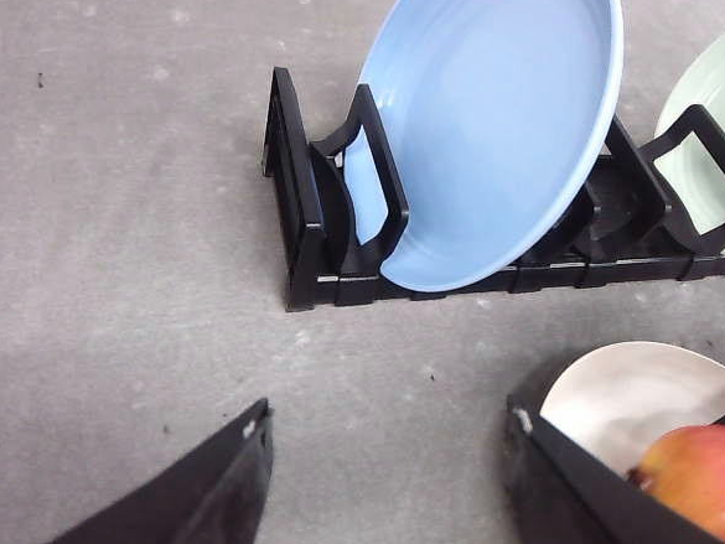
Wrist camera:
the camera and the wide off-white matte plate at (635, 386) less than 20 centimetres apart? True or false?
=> false
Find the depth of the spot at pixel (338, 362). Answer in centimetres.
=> Roughly 32.6 centimetres from the viewpoint.
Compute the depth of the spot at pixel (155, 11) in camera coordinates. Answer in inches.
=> I'd estimate 18.4 inches.
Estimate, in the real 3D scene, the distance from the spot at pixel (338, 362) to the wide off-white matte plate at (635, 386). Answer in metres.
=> roughly 0.189 metres
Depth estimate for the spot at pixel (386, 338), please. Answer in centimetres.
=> About 34.2 centimetres from the camera.
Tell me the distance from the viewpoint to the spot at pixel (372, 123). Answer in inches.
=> It's roughly 13.2 inches from the lens.
